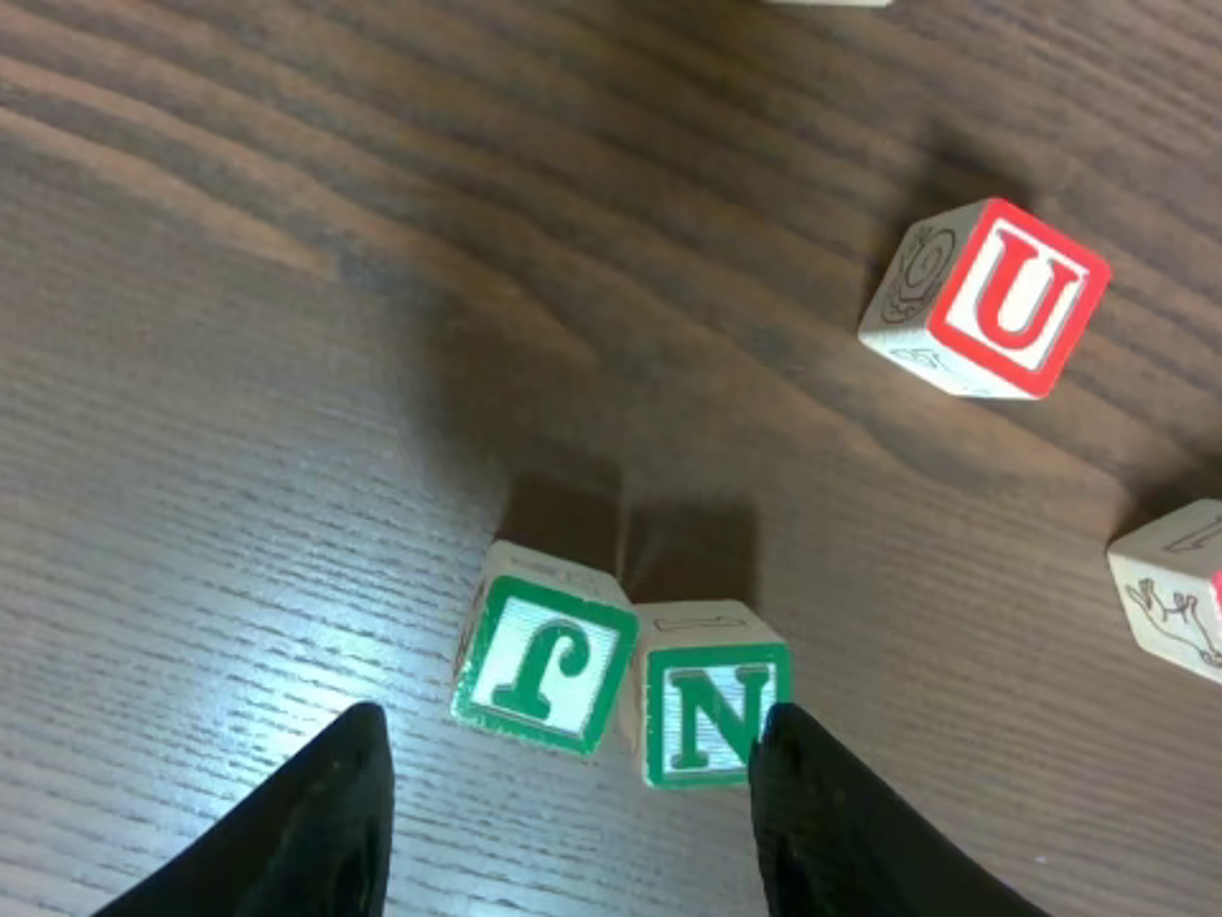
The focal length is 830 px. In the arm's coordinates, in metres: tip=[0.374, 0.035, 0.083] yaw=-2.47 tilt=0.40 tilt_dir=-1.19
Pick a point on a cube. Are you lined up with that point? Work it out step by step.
Cube: pixel (551, 627)
Spot straight below the gripper: (519, 615)
Error right in the image ≈ 0.005 m
Error up in the image ≈ -0.003 m
Image right, in the arm's axes = (cos(yaw), sin(yaw)) = (cos(-2.47), sin(-2.47)) = (-0.783, -0.622)
Image up, in the arm's axes = (-sin(yaw), cos(yaw)) = (0.622, -0.783)
Move = error right × image right + error up × image up = 0.005 × (-0.783, -0.622) + (-0.003) × (0.622, -0.783) = (-0.006, -0.001) m
New position = tip + move = (0.374, 0.035) + (-0.006, -0.001) = (0.368, 0.034) m
Distance to move = √((-0.006)² + (-0.001)²) = 0.006 m
Lined up (within 0.02 m)? 0.006 < 0.02, so yes
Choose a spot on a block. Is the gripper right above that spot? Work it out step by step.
Block: pixel (994, 289)
Spot straight below the gripper: (519, 615)
Error right in the image ≈ 0.092 m
Error up in the image ≈ 0.062 m
Image right, in the arm's axes = (cos(yaw), sin(yaw)) = (cos(-2.47), sin(-2.47)) = (-0.783, -0.622)
Image up, in the arm's axes = (-sin(yaw), cos(yaw)) = (0.622, -0.783)
Move = error right × image right + error up × image up = 0.092 × (-0.783, -0.622) + 0.062 × (0.622, -0.783) = (-0.033, -0.106) m
New position = tip + move = (0.374, 0.035) + (-0.033, -0.106) = (0.341, -0.071) m
Distance to move = √((-0.033)² + (-0.106)²) = 0.111 m
Lined up (within 0.02 m)? 0.111 ≥ 0.02, so no
